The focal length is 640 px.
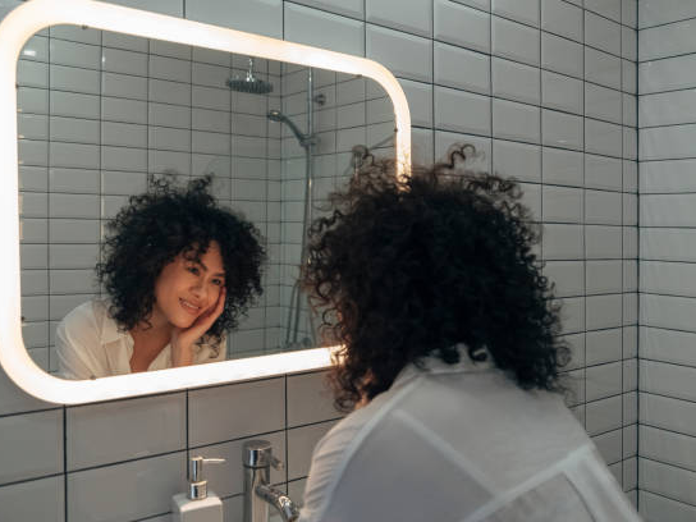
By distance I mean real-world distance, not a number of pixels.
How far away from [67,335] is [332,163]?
2.00 ft

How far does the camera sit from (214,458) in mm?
1172

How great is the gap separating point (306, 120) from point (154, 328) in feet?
1.66

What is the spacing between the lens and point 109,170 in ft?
3.42

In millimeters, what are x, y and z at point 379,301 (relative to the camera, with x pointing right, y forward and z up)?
(39, 812, -51)

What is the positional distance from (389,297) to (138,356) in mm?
497

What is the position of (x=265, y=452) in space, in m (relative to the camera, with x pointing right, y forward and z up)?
(-0.15, 1.17, -0.35)

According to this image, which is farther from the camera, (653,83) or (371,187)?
(653,83)

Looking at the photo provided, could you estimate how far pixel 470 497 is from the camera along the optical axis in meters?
0.72

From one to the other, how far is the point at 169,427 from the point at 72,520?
0.20m

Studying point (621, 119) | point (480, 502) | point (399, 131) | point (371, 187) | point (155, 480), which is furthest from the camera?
point (621, 119)

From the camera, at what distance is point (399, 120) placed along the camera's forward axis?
1.42 meters

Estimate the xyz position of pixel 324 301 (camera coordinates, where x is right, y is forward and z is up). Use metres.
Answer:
(-0.03, 0.92, -0.06)

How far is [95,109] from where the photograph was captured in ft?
3.38

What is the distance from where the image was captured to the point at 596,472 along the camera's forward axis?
774 mm

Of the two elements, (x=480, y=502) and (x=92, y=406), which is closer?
(x=480, y=502)

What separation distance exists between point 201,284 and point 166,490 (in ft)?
1.20

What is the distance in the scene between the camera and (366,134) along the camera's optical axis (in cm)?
139

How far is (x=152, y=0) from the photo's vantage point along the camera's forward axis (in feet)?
3.61

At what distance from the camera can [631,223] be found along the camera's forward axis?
2078 millimetres

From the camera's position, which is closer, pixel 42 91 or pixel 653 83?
pixel 42 91

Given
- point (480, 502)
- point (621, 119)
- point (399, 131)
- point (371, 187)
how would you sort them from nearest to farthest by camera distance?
point (480, 502), point (371, 187), point (399, 131), point (621, 119)

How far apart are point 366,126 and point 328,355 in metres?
0.49
